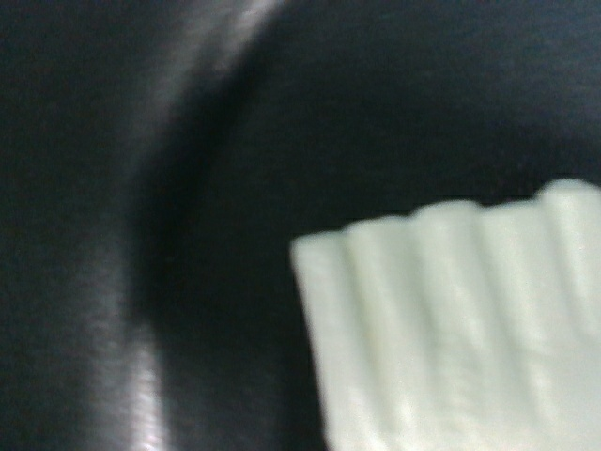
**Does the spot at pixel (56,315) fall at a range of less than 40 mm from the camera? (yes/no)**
No.

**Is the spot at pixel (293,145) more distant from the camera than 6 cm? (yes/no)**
Yes.

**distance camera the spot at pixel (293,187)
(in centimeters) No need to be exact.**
It's about 9 cm away.

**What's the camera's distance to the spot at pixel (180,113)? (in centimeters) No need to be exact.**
Close to 9 cm.

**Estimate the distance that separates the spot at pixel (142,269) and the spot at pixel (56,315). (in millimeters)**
Straight line: 14 mm.

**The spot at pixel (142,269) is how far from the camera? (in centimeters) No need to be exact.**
I'd estimate 9 cm.

